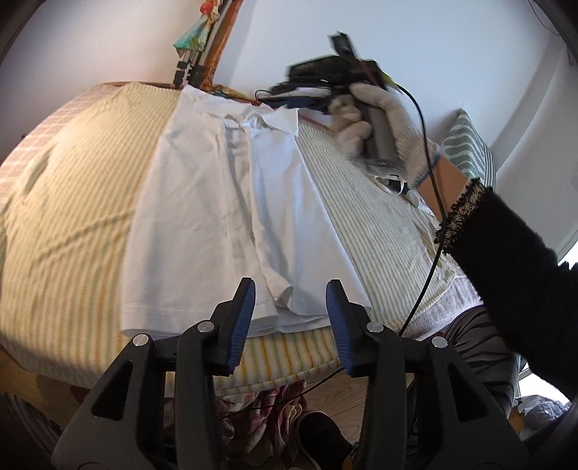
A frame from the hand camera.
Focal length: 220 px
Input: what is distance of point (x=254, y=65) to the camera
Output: Roughly 0.482 metres.
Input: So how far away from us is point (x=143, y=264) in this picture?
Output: Roughly 0.139 metres.
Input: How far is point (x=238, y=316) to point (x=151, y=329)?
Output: Roughly 0.079 metres.
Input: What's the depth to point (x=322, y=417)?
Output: Roughly 0.371 metres.
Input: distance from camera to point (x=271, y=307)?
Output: Roughly 0.154 metres.
